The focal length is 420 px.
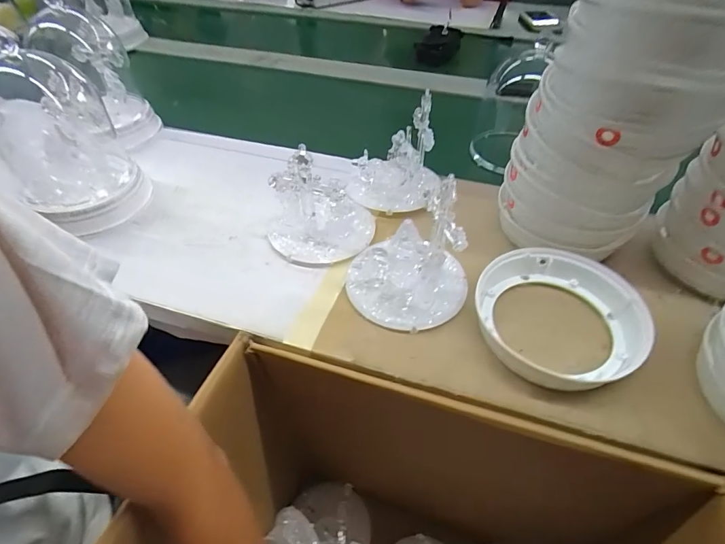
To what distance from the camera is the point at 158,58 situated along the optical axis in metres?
0.90

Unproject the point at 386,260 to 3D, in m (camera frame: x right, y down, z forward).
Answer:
(0.028, -0.013, 0.470)

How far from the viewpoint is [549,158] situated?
41.8 cm

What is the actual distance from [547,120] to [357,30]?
0.89m

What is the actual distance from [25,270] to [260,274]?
0.999ft

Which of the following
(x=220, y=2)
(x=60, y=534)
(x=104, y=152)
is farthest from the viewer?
(x=220, y=2)

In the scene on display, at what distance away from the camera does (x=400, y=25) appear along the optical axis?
111.6cm

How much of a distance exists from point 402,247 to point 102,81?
528mm

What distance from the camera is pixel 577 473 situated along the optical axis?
0.55m

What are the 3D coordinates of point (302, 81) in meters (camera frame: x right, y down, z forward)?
(-0.126, -0.397, 0.870)

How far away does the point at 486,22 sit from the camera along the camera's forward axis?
3.835 ft

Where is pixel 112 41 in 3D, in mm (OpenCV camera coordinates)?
(-391, -361, 653)

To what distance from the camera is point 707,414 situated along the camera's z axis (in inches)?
14.35

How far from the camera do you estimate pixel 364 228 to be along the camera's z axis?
52.0 centimetres

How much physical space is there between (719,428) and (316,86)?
2.708 feet

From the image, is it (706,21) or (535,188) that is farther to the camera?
(535,188)

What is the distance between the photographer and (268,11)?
112.9cm

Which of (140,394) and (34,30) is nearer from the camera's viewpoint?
(140,394)

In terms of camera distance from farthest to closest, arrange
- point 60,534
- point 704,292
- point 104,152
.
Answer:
point 104,152
point 704,292
point 60,534

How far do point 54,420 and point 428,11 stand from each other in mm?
1299

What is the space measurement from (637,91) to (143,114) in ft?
2.26

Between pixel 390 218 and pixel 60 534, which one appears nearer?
pixel 60 534

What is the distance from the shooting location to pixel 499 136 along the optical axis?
703mm
